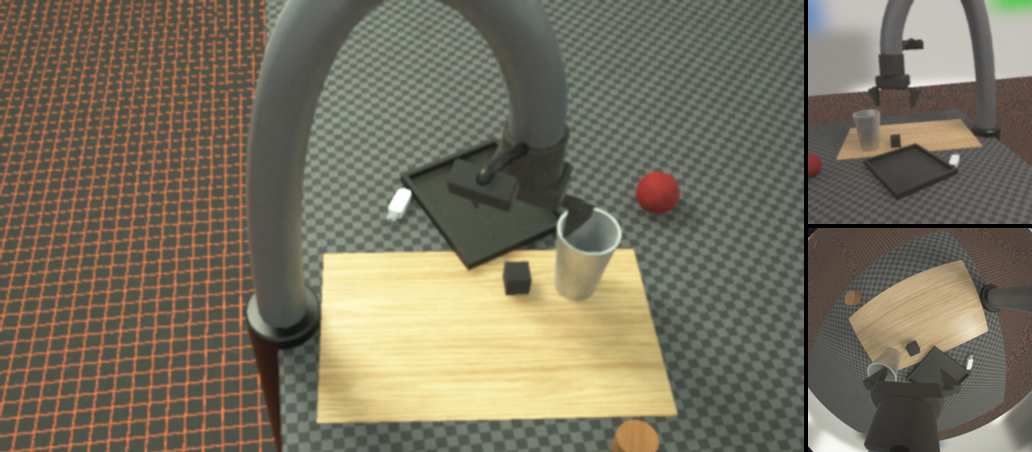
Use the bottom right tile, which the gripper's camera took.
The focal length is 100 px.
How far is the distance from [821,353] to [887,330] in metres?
0.44

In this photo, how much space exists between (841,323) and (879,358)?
0.23m

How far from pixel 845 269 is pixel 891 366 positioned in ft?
4.97

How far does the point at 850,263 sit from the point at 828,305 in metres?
0.69

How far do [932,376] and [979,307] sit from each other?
27.4 centimetres

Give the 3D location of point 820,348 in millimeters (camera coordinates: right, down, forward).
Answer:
(-516, 36, 309)

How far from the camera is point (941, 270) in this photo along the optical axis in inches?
8.45

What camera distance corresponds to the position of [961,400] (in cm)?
37.4

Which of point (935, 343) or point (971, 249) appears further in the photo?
point (971, 249)

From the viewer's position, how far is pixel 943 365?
30.2 centimetres

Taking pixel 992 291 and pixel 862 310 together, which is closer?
pixel 992 291

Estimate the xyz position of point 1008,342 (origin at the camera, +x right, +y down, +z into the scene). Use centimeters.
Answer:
(134.4, 2.9, 104.0)

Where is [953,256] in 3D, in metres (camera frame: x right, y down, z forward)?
(0.092, -0.247, 0.197)

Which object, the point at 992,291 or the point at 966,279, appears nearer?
the point at 992,291

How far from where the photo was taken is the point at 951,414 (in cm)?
41.8

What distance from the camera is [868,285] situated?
0.23m

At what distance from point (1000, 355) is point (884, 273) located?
498mm

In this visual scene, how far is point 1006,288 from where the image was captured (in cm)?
13.7

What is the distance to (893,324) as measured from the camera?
268 millimetres

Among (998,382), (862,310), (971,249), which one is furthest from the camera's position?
(971,249)

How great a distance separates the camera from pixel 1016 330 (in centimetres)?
97.2

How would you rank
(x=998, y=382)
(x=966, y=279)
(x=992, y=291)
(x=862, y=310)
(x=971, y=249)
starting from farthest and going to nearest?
(x=971, y=249) → (x=998, y=382) → (x=862, y=310) → (x=966, y=279) → (x=992, y=291)

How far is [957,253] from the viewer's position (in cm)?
19.3
